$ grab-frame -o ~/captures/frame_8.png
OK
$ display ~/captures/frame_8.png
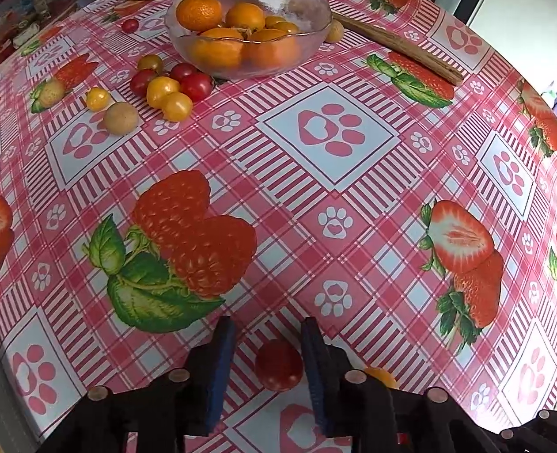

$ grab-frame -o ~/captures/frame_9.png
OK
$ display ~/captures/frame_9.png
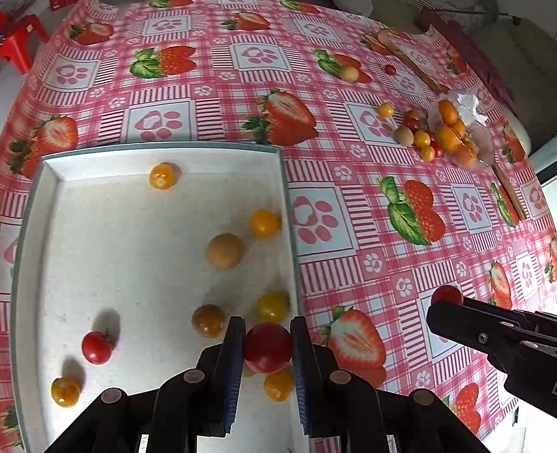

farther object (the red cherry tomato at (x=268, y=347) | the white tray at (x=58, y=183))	the white tray
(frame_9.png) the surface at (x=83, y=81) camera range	24.2cm
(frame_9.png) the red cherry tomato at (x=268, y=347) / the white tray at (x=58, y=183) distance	23.2cm
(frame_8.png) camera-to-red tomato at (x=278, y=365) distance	10.8cm
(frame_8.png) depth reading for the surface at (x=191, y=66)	16.6cm
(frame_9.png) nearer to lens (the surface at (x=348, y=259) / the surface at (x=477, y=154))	the surface at (x=348, y=259)
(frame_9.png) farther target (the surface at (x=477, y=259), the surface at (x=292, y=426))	the surface at (x=477, y=259)
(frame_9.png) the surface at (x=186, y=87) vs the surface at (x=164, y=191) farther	the surface at (x=186, y=87)
